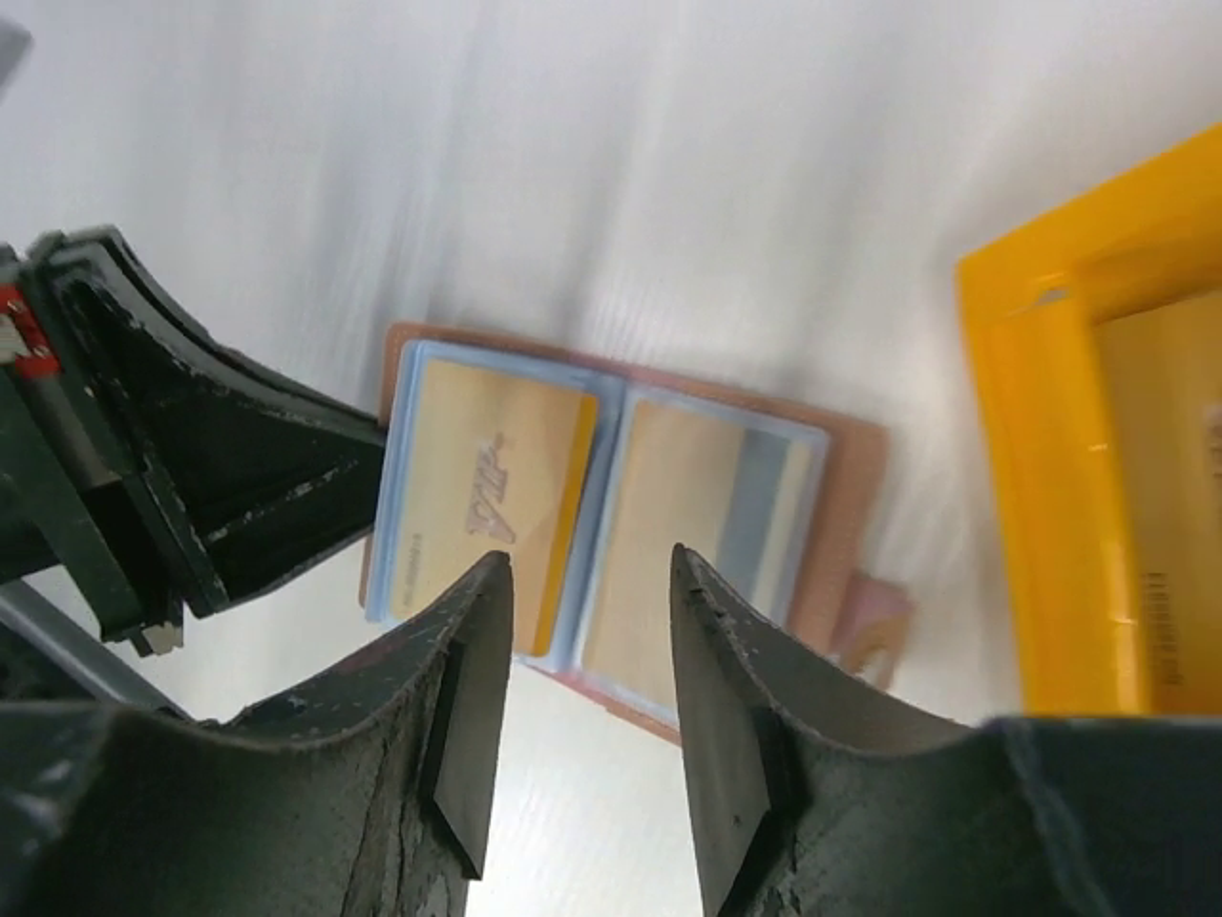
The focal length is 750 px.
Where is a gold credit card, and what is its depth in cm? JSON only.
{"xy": [499, 463], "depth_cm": 22.5}
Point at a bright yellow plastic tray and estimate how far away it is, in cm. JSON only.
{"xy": [1135, 247], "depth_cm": 12.2}
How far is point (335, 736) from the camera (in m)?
0.061
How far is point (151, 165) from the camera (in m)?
0.328
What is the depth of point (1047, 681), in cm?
14.9
